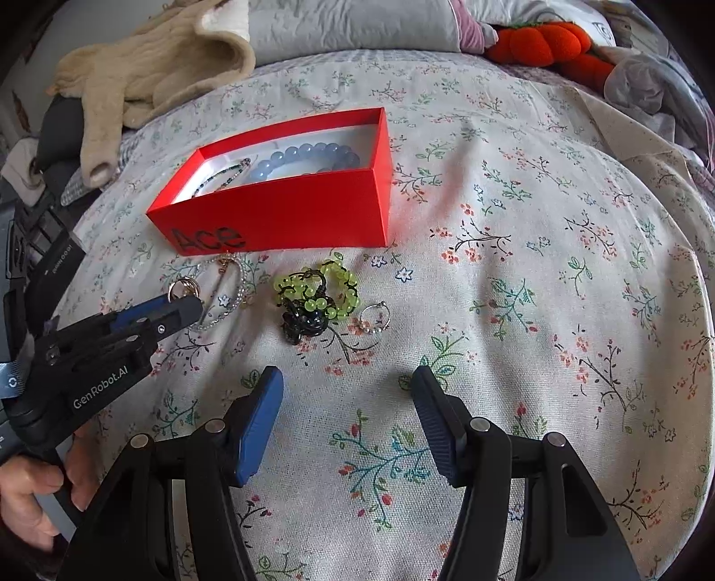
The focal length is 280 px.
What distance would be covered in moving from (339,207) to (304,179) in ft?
0.083

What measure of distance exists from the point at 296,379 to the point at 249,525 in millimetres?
79

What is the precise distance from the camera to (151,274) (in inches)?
8.12

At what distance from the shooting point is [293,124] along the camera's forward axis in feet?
0.605

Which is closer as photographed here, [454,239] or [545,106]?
[454,239]

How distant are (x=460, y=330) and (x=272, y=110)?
1.545ft

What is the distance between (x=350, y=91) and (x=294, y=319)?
0.414 meters

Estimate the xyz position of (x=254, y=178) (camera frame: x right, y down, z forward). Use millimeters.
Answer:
(-67, -86, 170)

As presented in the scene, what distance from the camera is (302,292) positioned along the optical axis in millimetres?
136

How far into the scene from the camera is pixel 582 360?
11.0 centimetres

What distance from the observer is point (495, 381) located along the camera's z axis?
0.117 m

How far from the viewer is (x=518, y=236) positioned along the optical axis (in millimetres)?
161

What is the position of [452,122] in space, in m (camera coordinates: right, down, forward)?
(0.117, -0.204, 0.248)

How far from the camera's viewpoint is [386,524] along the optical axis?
0.089m

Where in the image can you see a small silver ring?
(375, 317)

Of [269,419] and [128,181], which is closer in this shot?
[269,419]

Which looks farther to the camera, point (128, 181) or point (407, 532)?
point (128, 181)

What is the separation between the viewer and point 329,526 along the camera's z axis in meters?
0.090

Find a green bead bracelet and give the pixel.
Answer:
[320,291]
